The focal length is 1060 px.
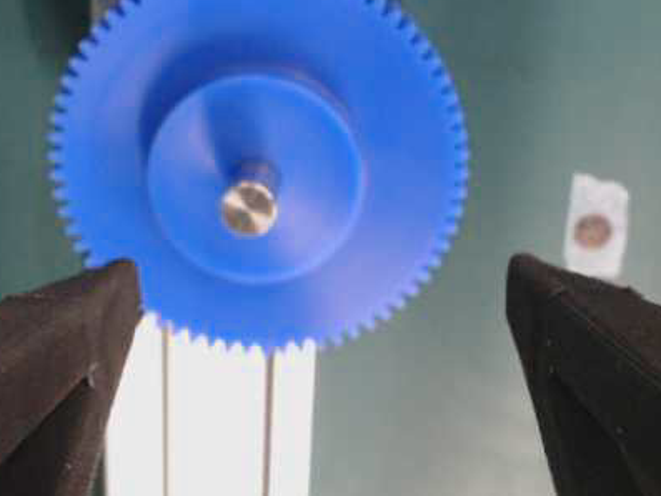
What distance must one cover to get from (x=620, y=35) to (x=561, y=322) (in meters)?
0.19

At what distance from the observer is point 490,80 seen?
0.995 ft

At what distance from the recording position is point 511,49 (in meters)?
0.30

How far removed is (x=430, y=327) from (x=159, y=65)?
129mm

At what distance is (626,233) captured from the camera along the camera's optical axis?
12.62 inches

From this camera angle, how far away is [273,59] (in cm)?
24.8

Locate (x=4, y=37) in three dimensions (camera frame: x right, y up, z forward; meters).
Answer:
(-0.092, 0.060, 0.300)

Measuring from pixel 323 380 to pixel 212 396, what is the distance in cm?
4.0

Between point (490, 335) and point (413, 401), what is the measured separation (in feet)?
0.11

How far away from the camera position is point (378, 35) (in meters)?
0.25

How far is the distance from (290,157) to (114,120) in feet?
0.14

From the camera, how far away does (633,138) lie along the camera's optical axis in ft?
1.01

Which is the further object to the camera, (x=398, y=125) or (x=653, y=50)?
(x=653, y=50)

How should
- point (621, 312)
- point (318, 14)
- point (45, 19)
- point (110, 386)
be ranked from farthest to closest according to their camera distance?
point (45, 19) > point (318, 14) > point (110, 386) > point (621, 312)

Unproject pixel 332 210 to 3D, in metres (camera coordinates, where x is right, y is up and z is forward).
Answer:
(0.000, 0.009, 0.254)

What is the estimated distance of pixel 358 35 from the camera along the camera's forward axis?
0.809ft

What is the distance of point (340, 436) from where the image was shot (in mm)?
348

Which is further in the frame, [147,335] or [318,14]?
[147,335]

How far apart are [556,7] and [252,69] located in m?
0.10

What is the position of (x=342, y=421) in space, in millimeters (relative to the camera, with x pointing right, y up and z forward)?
(4, -57, 345)

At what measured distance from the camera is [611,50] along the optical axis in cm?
29.9

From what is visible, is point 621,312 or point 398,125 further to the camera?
point 398,125

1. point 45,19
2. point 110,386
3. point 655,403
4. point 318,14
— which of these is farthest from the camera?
point 45,19
